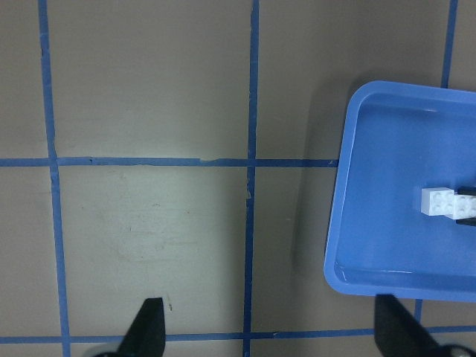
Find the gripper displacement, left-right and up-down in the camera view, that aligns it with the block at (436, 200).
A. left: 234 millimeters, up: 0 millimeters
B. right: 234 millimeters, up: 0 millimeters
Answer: B.
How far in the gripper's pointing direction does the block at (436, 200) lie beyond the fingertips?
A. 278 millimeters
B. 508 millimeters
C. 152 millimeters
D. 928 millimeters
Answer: A.
